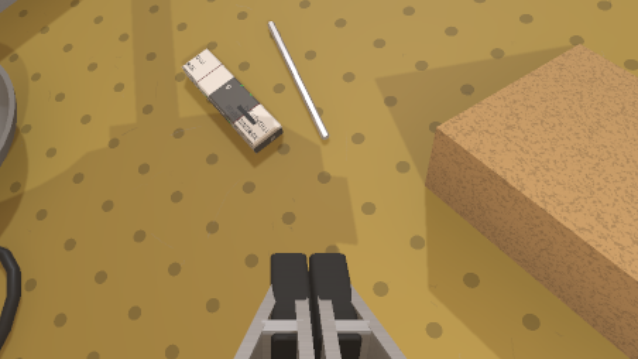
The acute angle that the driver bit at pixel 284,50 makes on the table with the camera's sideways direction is 68 deg.
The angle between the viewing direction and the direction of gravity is 26 deg.
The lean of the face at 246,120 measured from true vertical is 90 deg.
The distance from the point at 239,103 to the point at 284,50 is 39 mm.
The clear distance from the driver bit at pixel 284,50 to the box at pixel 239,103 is 15 mm.
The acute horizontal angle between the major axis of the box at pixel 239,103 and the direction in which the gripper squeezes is 53 deg.
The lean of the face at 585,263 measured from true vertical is 0 deg.
